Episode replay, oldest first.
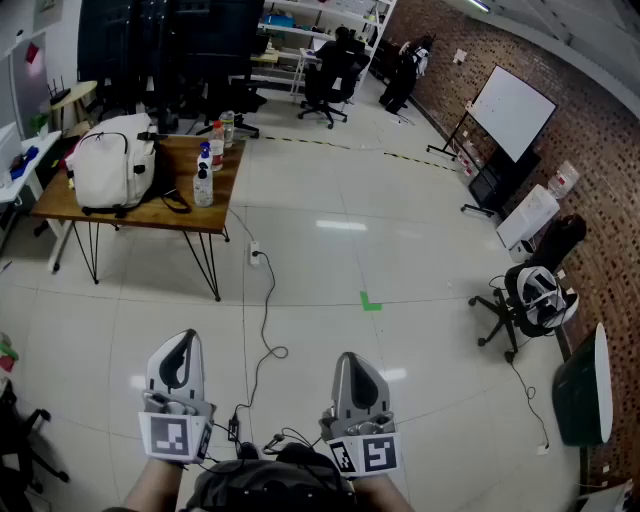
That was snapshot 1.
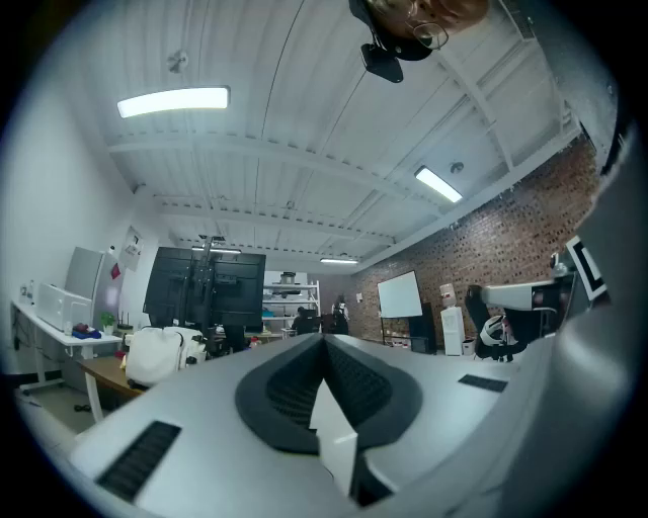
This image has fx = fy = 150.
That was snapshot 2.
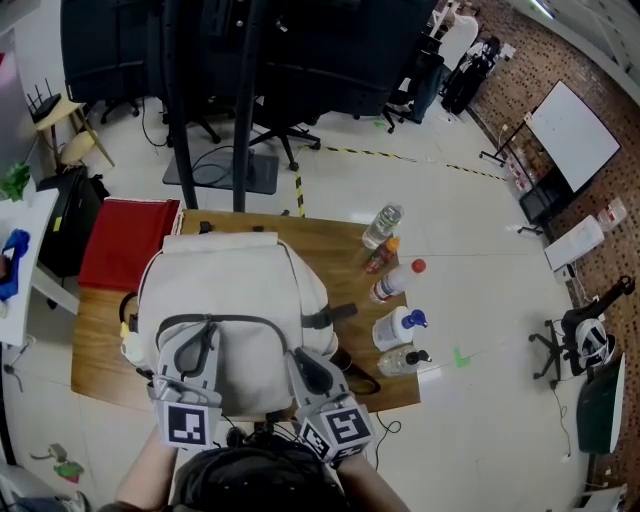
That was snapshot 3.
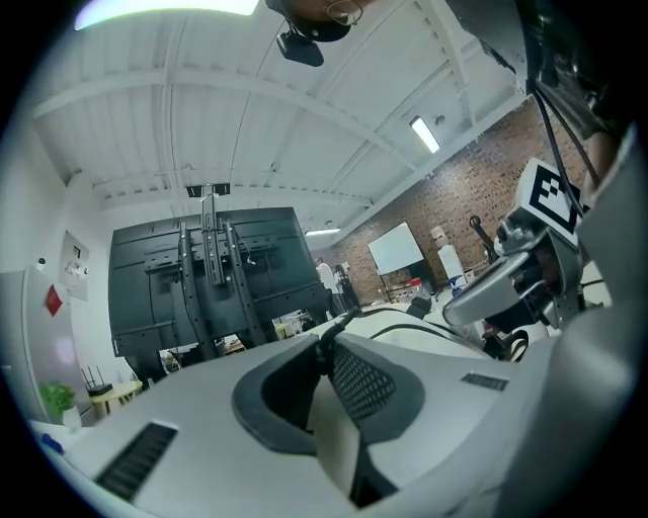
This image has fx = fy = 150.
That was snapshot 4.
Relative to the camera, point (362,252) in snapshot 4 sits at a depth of 4.81 m.
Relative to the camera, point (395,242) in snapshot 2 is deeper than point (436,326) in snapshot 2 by 1.51 m.
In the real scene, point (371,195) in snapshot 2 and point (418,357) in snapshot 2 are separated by 2.90 m, point to point.
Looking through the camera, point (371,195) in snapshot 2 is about 2.60 m away.
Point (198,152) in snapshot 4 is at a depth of 1.30 m.
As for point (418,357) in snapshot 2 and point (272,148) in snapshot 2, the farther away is point (272,148) in snapshot 2.
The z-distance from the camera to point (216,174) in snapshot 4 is 1.72 m.
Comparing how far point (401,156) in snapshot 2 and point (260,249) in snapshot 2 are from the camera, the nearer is point (401,156) in snapshot 2.
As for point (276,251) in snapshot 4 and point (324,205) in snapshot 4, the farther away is point (324,205) in snapshot 4.
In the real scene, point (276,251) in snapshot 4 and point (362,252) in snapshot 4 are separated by 4.21 m, point to point.
